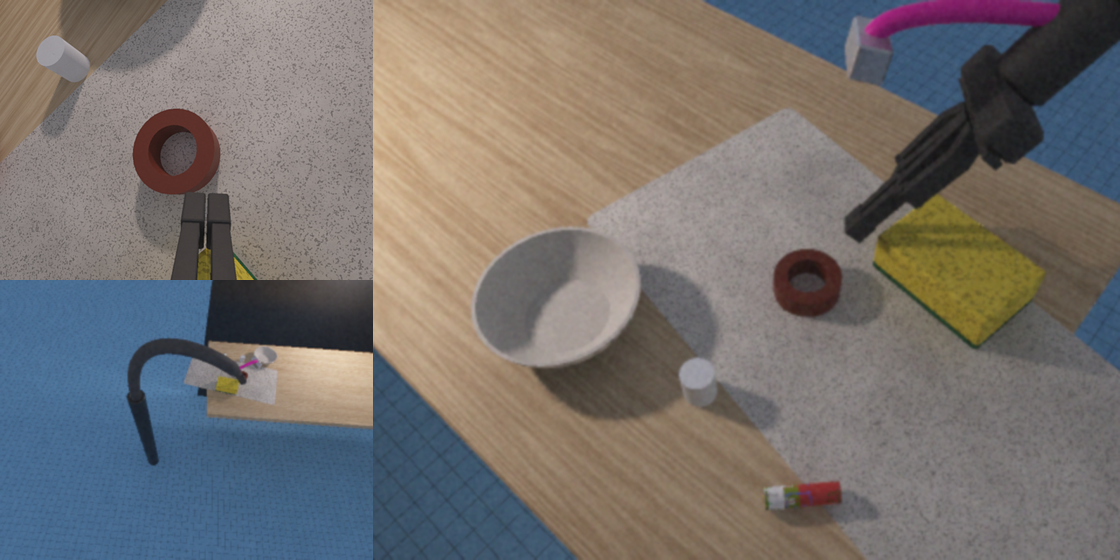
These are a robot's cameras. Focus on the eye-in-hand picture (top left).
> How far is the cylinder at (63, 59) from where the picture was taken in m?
0.198 metres
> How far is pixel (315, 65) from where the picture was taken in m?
0.164 metres
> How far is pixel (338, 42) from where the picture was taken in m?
0.162 metres
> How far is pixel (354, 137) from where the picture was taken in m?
0.148 metres
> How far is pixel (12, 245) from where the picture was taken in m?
0.208 metres
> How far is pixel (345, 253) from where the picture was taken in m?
0.138 metres
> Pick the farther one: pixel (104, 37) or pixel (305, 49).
Pixel (104, 37)
